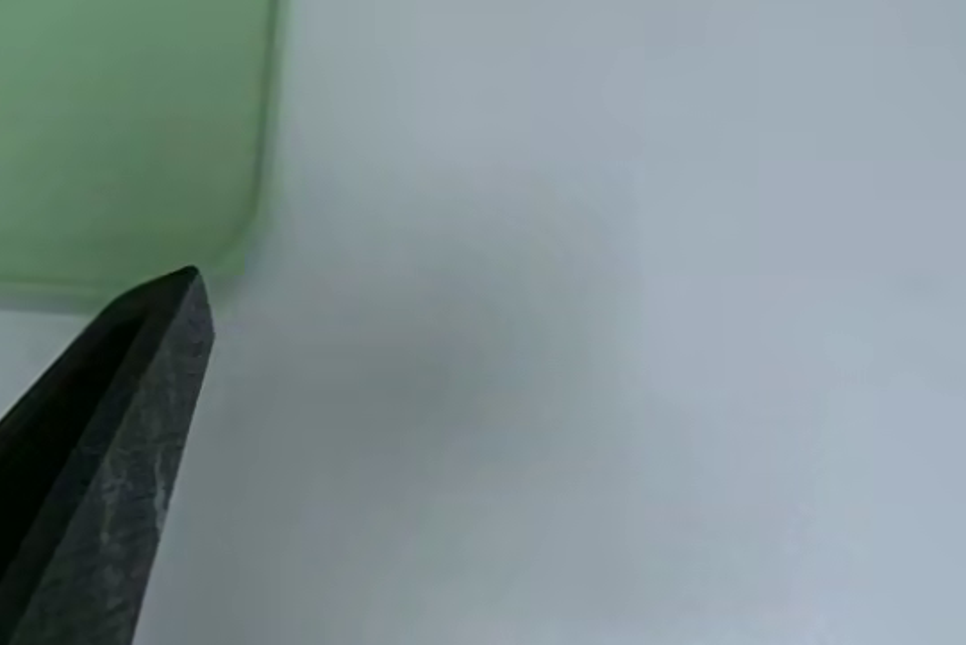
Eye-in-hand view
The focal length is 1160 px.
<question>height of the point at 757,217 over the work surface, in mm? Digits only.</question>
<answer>0</answer>
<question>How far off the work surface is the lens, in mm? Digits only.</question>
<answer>342</answer>
